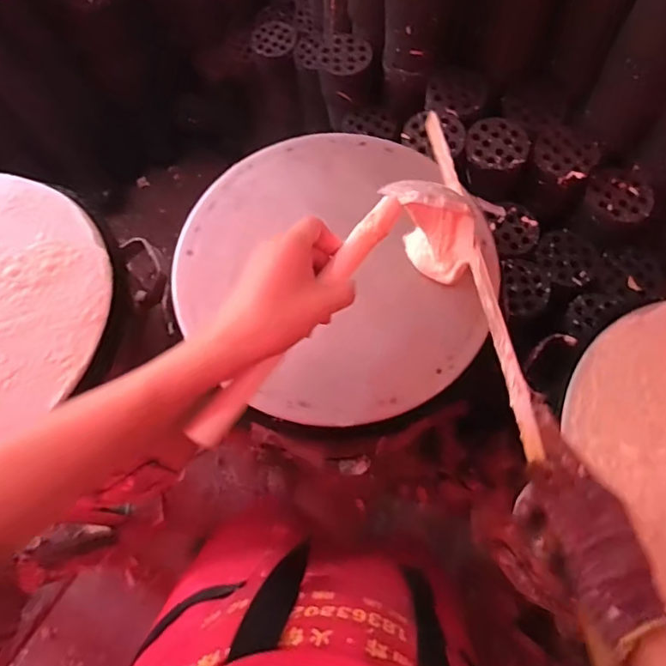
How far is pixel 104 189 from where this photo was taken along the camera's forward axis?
147.6 cm

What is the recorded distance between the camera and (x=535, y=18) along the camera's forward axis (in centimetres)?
72.6

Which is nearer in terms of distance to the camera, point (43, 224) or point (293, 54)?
point (43, 224)

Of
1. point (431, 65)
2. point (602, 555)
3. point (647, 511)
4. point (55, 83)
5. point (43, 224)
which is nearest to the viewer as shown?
point (602, 555)

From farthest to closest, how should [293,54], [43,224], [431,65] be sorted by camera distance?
1. [293,54]
2. [431,65]
3. [43,224]

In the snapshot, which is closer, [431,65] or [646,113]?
[646,113]

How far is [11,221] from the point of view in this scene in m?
0.660

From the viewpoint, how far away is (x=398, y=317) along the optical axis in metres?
0.596

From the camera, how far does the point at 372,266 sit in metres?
0.612

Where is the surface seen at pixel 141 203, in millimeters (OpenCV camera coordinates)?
(-568, -395, 1574)

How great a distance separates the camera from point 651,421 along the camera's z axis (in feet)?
1.779

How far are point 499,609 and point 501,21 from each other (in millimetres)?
1211

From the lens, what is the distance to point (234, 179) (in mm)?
655

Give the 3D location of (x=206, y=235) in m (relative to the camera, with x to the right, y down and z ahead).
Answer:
(-0.149, -0.120, 0.629)

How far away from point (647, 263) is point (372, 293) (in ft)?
1.613

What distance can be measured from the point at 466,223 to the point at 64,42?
1.182 m

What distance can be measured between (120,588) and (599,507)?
1.214 m

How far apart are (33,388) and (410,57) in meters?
0.708

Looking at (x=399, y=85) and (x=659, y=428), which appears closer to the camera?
(x=659, y=428)

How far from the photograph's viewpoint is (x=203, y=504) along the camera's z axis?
1345 mm

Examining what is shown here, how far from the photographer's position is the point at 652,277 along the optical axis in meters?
0.789

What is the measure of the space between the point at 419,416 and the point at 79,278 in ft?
2.270

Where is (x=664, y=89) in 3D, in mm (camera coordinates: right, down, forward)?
(487, -356, 688)
